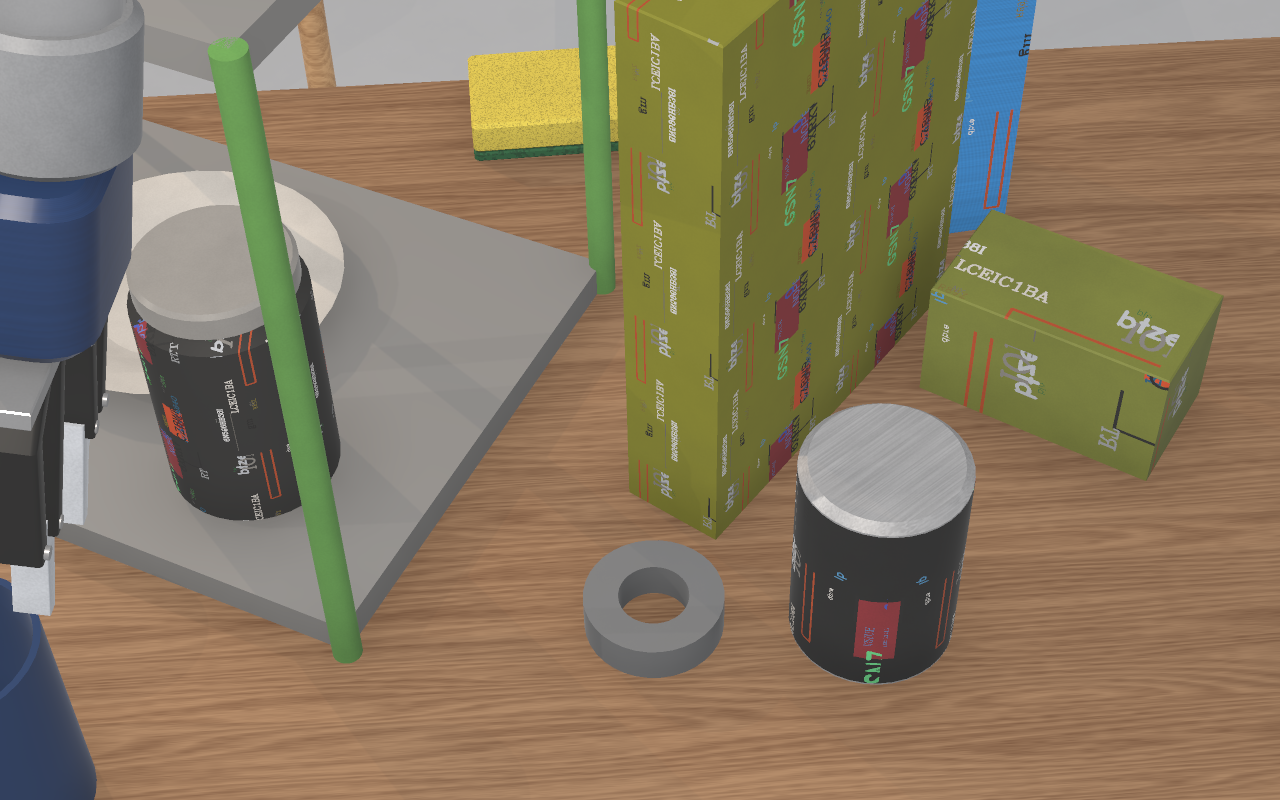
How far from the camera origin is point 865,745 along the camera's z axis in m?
0.898

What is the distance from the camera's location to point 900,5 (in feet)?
2.900

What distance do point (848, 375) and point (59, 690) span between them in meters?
0.407

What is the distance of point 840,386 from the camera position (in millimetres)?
1024

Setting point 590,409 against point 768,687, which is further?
point 590,409

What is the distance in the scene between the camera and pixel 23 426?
1.889 feet

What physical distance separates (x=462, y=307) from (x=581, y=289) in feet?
0.203

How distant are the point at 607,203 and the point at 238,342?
0.238 metres

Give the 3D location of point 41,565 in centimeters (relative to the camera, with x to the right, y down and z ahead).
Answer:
(-17.9, 5.0, 62.2)

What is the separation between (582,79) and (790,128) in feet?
0.579

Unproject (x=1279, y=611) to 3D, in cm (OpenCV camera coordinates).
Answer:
(29.0, 9.6, 94.3)

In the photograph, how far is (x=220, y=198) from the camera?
3.636 feet

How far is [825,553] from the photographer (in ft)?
2.837

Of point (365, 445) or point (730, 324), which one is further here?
point (365, 445)

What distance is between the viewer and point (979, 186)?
3.607ft

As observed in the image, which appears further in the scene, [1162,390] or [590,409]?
[590,409]

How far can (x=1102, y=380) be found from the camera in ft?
3.182

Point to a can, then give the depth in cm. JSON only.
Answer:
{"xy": [879, 541], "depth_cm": 84.3}

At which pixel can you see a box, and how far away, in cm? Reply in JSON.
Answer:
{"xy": [1068, 342], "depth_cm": 96.6}
